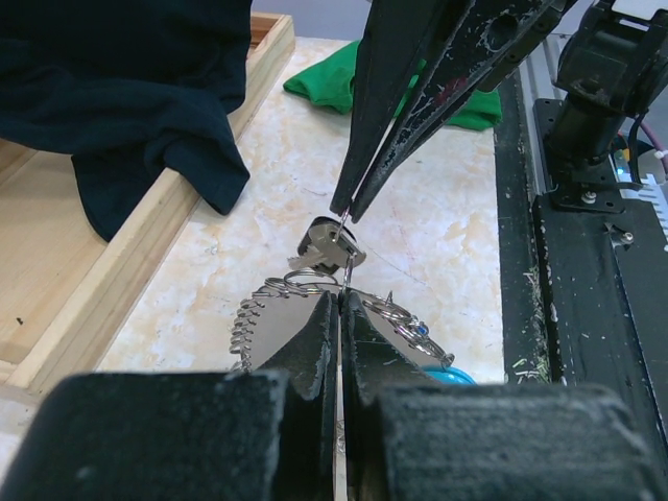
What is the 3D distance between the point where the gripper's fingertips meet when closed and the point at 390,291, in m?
0.211

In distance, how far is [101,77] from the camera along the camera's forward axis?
392 mm

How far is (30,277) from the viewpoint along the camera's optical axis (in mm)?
361

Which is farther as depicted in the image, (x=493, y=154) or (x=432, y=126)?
(x=493, y=154)

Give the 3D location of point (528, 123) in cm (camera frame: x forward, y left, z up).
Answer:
(50.1, -23.4, 15.8)

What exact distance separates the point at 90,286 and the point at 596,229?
44.4cm

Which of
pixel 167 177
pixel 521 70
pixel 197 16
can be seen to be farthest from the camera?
pixel 521 70

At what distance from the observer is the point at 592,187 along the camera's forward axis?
0.419 meters

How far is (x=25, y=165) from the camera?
17.89 inches

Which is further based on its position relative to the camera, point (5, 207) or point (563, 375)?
point (5, 207)

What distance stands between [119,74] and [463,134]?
38.4 cm

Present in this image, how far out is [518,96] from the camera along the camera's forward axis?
1.829ft

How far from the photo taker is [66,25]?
0.347 metres

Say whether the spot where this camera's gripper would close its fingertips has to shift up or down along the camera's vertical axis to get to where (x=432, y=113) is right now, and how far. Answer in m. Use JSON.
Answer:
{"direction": "up", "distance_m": 0.062}

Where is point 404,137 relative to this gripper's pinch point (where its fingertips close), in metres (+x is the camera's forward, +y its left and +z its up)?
(-0.016, -0.020, 0.056)

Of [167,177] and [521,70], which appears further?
[521,70]

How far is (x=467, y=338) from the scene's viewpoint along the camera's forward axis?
12.87 inches

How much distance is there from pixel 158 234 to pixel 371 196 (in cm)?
27.4

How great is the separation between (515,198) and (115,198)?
419 mm

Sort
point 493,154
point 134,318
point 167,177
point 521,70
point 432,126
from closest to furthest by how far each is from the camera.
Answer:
1. point 432,126
2. point 134,318
3. point 167,177
4. point 493,154
5. point 521,70

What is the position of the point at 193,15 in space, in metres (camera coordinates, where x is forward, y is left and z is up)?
(0.392, 0.142, 0.230)

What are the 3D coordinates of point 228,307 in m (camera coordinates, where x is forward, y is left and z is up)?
(0.346, 0.095, -0.048)

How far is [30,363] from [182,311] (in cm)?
10.9

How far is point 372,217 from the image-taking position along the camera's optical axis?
409 mm

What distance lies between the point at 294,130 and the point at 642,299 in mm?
396

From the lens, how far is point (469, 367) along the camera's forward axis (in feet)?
1.023

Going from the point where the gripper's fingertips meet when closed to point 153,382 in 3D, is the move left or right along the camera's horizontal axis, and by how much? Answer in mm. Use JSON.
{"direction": "left", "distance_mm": 17}
